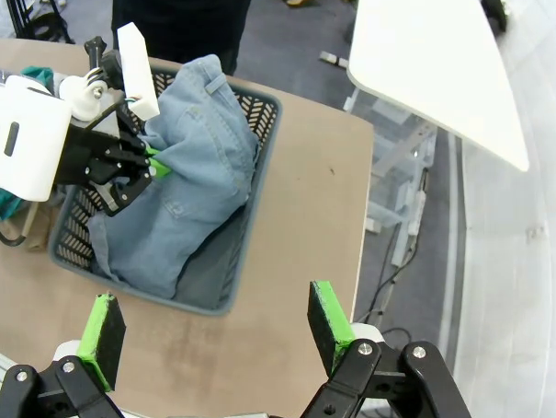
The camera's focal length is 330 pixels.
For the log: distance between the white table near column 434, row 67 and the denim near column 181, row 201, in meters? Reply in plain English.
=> Straight-line distance, the white table near column 434, row 67 to the denim near column 181, row 201: 0.784 meters.
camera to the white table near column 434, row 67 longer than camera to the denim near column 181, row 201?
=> yep
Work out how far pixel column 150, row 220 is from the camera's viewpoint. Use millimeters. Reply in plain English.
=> In camera coordinates, pixel column 150, row 220 has a depth of 386 millimeters.
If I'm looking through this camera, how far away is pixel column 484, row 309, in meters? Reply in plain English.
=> The depth of pixel column 484, row 309 is 1.309 meters.
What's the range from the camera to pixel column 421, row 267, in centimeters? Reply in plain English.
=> The camera is separated from pixel column 421, row 267 by 158.4 centimeters.
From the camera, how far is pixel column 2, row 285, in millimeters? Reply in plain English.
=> The distance from the camera to pixel column 2, row 285 is 384 millimeters.
